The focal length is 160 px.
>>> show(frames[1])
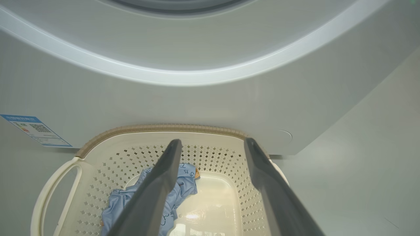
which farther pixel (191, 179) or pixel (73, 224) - pixel (191, 179)
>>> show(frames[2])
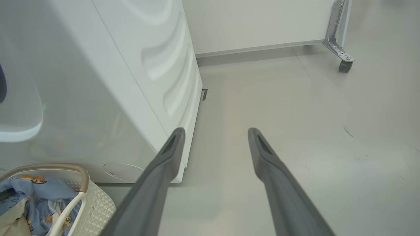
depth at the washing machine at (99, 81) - 201 millimetres
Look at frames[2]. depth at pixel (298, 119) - 545 millimetres
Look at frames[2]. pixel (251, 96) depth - 693 millimetres
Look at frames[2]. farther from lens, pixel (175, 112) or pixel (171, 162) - pixel (175, 112)
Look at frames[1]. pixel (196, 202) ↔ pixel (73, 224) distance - 205 millimetres
